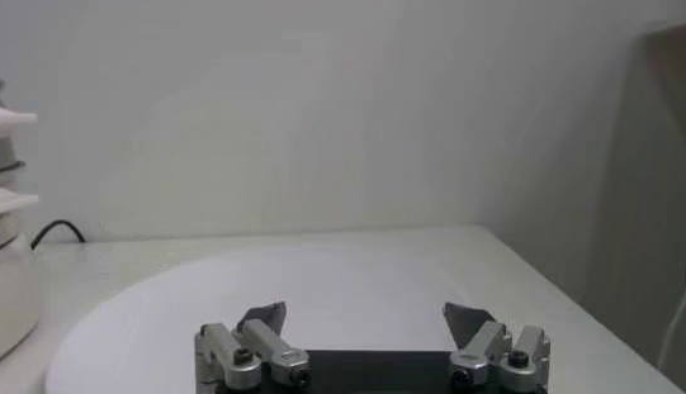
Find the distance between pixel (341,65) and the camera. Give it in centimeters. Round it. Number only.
59
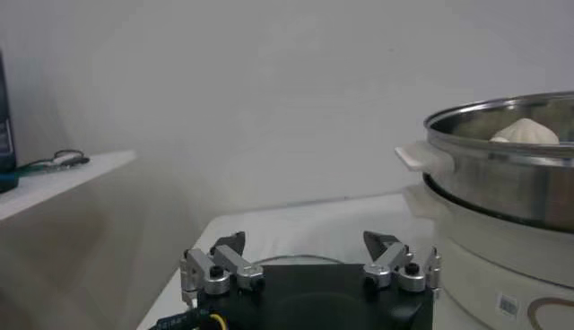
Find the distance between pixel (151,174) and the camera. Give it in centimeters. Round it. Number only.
73
